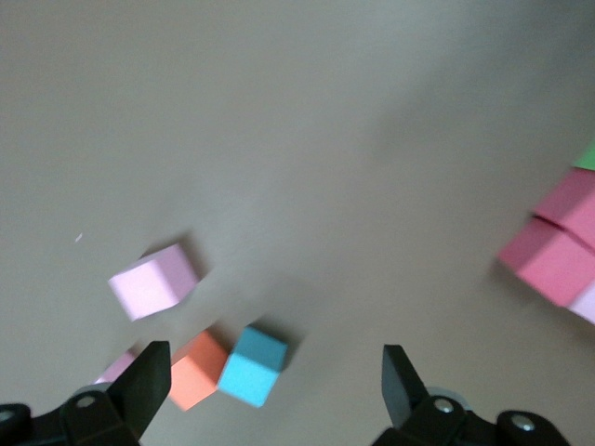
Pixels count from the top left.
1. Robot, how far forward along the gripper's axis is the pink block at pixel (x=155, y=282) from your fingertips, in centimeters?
Estimated 25.1 centimeters.
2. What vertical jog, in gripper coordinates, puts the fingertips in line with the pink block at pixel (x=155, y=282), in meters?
The up/down offset of the pink block at pixel (x=155, y=282) from the tool axis, in the tool frame, is 0.025 meters down.
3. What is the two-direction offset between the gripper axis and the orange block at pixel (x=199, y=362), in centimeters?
It's 12.2 centimeters to the left and 14.1 centimeters down in the gripper's frame.
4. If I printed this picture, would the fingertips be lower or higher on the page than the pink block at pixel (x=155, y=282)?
In the picture, the fingertips appear lower than the pink block at pixel (x=155, y=282).
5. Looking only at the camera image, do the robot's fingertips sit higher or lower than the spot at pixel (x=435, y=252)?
In the camera image, the robot's fingertips appear lower than the spot at pixel (x=435, y=252).
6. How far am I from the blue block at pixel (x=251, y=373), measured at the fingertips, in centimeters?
Approximately 29.7 centimeters.
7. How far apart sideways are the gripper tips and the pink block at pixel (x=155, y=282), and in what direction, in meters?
About 0.158 meters to the left.
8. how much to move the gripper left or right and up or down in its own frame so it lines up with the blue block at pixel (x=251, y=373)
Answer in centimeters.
In gripper coordinates, pointing the fingers straight at the blue block at pixel (x=251, y=373) calls for a shift of 4.9 centimeters to the left and 13.9 centimeters down.
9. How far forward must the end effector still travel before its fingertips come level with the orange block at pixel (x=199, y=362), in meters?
0.293 meters forward.
